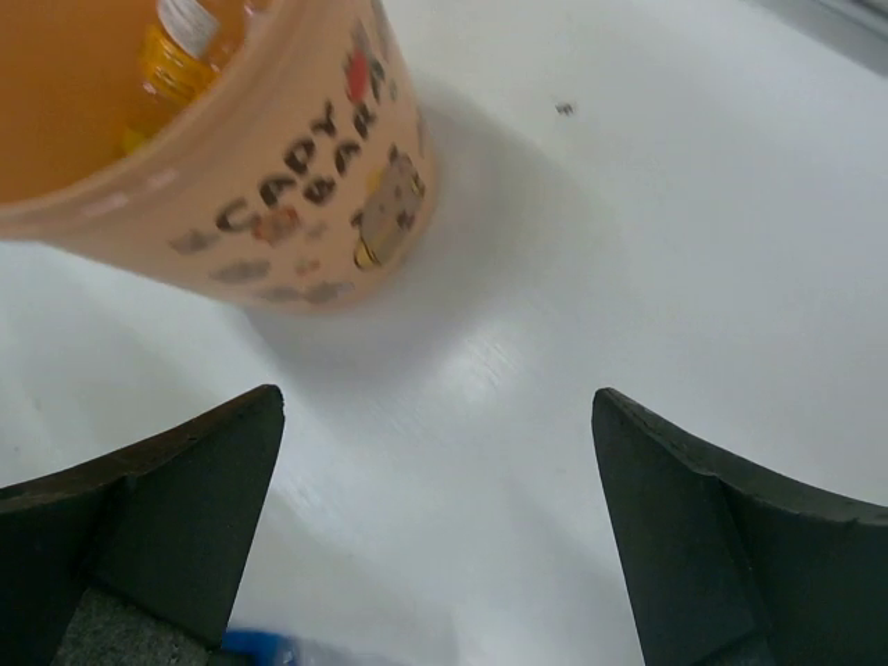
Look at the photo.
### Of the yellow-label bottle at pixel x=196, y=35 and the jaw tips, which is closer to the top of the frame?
The yellow-label bottle at pixel x=196, y=35.

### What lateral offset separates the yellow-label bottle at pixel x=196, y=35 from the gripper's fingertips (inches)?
6.0 inches left.

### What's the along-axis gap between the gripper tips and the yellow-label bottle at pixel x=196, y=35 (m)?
Roughly 0.261 meters.

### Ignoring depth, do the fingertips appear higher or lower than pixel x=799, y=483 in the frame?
Higher.

